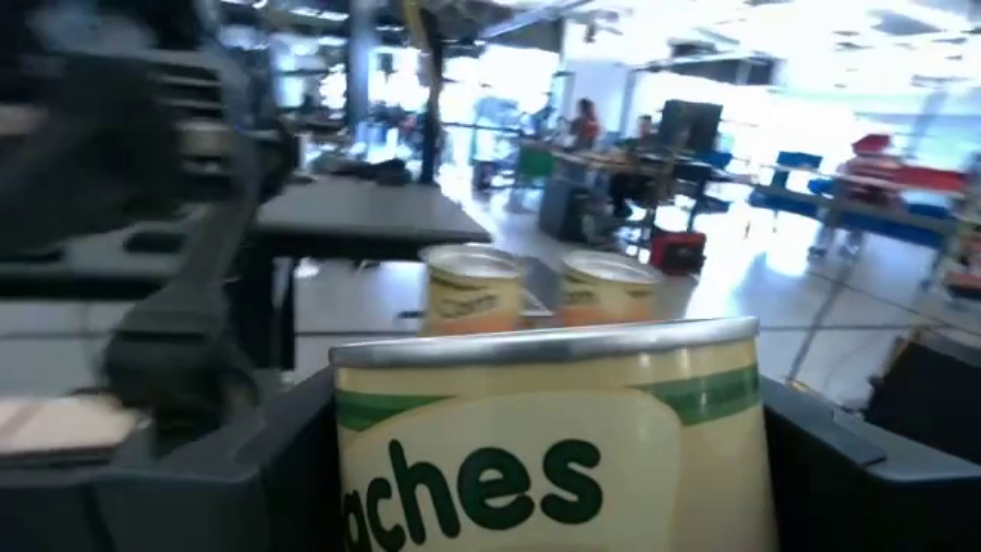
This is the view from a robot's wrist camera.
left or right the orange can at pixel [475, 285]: Left
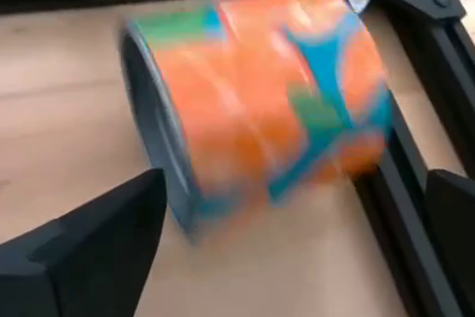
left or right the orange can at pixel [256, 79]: Left
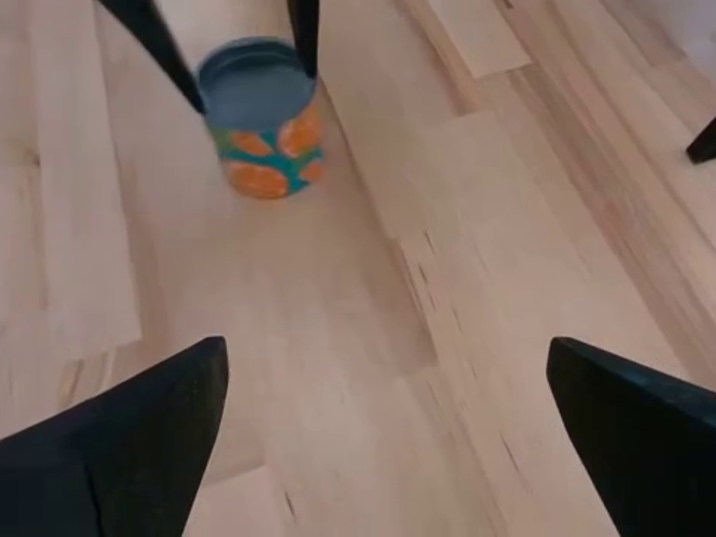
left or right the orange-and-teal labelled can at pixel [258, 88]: Left
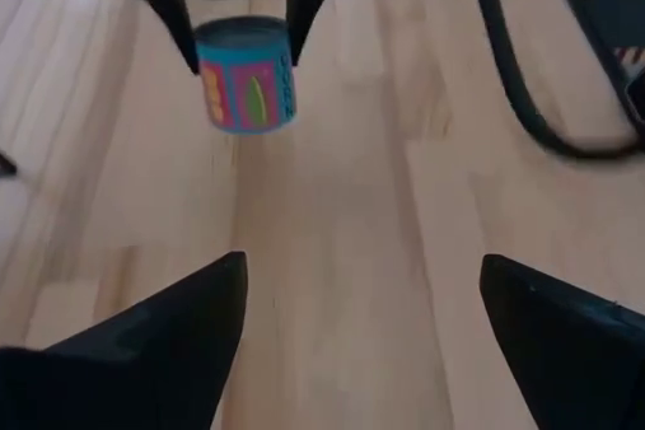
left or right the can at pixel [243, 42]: Left
